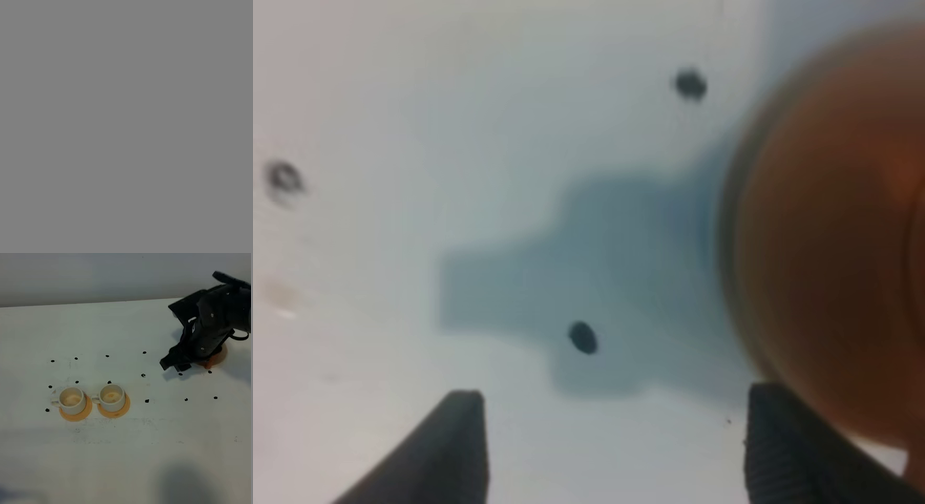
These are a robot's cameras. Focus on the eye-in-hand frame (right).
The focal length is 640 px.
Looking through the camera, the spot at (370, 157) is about 6.4 in away.
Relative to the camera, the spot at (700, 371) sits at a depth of 6.8 in.
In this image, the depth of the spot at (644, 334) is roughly 6.8 in.
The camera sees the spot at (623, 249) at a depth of 6.6 in.
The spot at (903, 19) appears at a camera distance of 6.3 in.
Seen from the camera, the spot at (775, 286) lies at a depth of 6.5 in.
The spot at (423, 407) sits 6.7 in from the camera.
